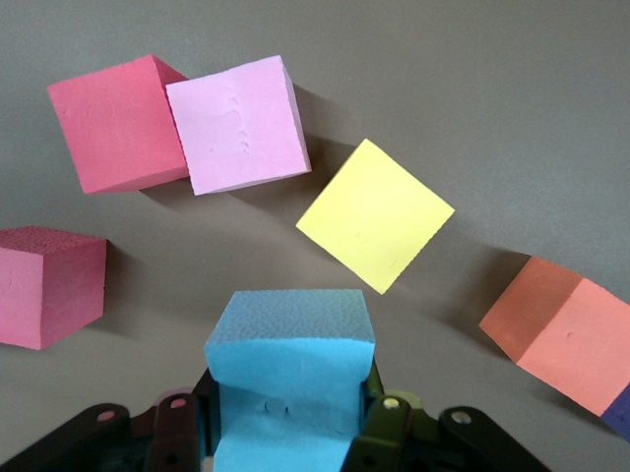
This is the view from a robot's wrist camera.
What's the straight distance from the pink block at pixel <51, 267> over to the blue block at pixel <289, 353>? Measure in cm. 18.1
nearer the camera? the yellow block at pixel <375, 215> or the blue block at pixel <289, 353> blue block
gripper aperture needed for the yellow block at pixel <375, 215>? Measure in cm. 6.0
